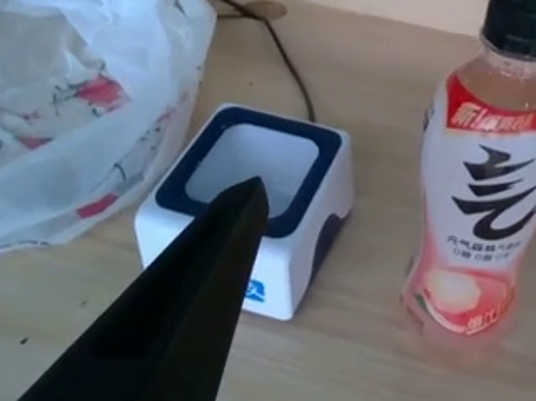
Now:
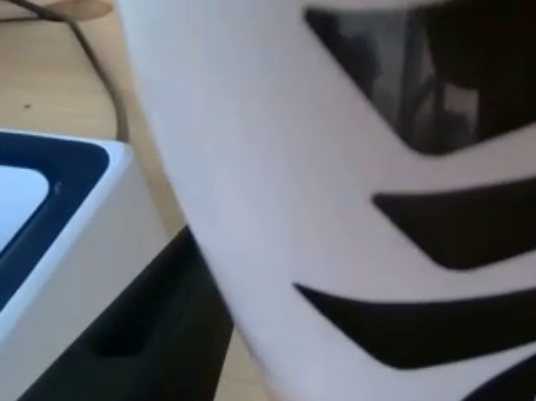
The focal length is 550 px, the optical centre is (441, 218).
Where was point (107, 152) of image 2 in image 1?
[340, 136]
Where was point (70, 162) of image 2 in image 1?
[325, 139]
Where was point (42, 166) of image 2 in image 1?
[314, 139]
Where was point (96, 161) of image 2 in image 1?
[336, 139]
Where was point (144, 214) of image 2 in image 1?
[349, 164]
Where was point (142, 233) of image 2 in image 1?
[347, 172]
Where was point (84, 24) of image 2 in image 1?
[273, 22]
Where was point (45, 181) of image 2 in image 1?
[317, 146]
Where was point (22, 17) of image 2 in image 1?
[233, 14]
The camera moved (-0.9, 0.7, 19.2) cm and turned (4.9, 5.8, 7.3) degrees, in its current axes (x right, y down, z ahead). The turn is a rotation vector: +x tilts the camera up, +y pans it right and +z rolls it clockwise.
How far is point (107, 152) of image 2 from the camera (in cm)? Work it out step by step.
In image 1: (340, 136)
Lens distortion: small
Without the rotation = (340, 136) rotated by (-4.9, -5.8, -7.3) degrees = (275, 199)
Shift in x = 275 − 107 = 168 px
Pixels from centre = 275 − 441 = -166 px
Depth = (focal length × move right − pixels from centre × move ahead) ÷ shift = (550 × (-0.9) − (-166) × 19.2) ÷ 168 = (-495 − (-3187.2)) ÷ 168 = 2692.2 ÷ 168 = 16.0 cm
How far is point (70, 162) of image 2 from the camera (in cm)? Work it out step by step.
In image 1: (325, 139)
Lens distortion: small
Without the rotation = (325, 139) rotated by (-4.9, -5.8, -7.3) degrees = (260, 204)
Shift in x = 260 − 70 = 190 px
Pixels from centre = 260 − 441 = -181 px
Depth = (focal length × move right − pixels from centre × move ahead) ÷ shift = (550 × (-0.9) − (-181) × 19.2) ÷ 190 = (-495 − (-3475.2)) ÷ 190 = 2980.2 ÷ 190 = 15.7 cm
